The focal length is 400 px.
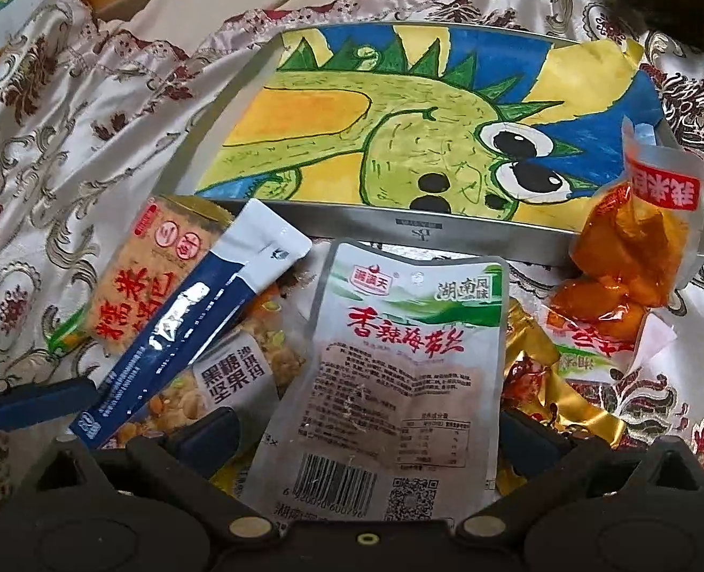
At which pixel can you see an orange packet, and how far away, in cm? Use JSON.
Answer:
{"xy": [626, 247], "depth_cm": 14.5}

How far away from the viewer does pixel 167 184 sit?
0.27m

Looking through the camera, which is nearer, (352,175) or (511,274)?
(511,274)

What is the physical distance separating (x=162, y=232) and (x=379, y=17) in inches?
17.09

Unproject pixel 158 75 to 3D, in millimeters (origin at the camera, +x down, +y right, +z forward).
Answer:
(-316, -288, 483)

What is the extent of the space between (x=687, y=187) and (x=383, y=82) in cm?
28.6

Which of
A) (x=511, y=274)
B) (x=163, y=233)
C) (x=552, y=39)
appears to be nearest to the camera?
(x=511, y=274)

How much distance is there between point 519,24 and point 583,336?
387mm

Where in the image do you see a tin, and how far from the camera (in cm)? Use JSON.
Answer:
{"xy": [417, 223], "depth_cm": 20.5}

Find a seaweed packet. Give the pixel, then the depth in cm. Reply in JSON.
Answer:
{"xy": [396, 365], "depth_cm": 17.9}

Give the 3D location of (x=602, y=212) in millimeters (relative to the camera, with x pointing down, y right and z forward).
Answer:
(-36, 114, 155)

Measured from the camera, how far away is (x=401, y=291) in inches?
8.20

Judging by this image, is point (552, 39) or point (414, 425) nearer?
point (414, 425)

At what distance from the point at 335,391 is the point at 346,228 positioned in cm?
9.8

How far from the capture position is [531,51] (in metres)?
0.31

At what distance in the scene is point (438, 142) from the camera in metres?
0.27

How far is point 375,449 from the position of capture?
154 millimetres

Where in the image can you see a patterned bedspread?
[44,124]

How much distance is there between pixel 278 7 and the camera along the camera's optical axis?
1.643 ft

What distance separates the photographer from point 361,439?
15.6 centimetres

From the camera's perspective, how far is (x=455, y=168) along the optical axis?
0.839 feet
